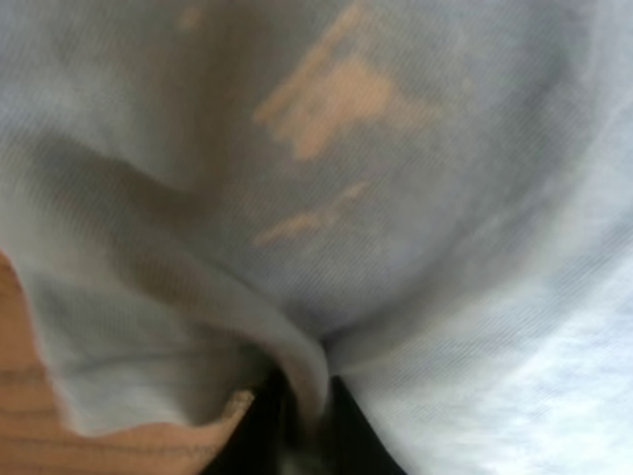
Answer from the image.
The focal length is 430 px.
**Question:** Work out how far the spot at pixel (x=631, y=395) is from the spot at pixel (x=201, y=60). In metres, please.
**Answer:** 0.127

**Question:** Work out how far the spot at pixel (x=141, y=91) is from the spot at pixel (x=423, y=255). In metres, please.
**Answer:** 0.062

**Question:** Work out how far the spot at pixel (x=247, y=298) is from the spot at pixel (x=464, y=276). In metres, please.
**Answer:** 0.047

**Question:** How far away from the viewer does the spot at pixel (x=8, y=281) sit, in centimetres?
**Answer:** 8.2

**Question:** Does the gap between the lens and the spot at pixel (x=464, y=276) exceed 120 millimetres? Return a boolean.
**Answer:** False

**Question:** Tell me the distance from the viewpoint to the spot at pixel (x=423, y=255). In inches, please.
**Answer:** 3.5

